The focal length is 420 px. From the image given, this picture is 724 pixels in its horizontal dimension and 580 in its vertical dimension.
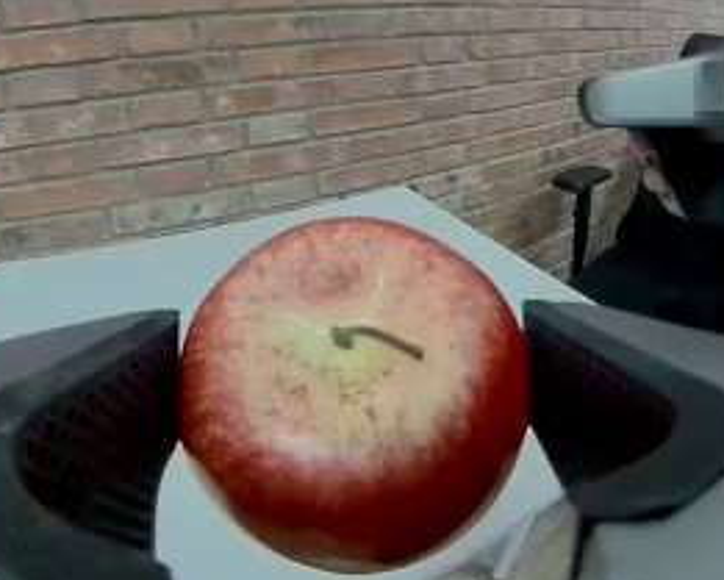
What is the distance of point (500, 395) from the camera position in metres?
0.08

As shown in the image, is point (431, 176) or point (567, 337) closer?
point (567, 337)

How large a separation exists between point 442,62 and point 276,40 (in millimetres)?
340

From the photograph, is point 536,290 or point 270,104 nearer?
point 536,290

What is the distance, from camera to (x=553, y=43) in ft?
2.69

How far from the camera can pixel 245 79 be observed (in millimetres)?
581

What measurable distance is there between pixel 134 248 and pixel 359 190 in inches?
16.05

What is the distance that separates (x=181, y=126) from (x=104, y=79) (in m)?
0.14

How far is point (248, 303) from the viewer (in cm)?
8.1

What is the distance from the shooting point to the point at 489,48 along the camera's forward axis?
74.7 centimetres

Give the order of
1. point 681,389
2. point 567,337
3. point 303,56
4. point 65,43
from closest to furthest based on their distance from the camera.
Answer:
1. point 681,389
2. point 567,337
3. point 65,43
4. point 303,56

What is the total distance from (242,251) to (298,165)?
182 mm

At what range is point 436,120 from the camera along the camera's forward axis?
776mm

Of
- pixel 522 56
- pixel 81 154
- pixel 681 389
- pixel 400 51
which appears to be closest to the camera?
pixel 681 389

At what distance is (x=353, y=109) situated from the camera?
0.69m

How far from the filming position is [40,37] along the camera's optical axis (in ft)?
1.38

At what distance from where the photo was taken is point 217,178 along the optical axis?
0.65m

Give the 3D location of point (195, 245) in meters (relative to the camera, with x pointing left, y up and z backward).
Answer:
(0.262, 0.059, -0.645)

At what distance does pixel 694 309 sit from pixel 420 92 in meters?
0.84

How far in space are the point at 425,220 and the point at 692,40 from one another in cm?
109.1

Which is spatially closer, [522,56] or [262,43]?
[262,43]

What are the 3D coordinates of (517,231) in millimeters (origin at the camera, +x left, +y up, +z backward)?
(-402, 134, -1059)

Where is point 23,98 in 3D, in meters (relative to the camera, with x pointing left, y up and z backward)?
(0.490, 0.229, -0.455)
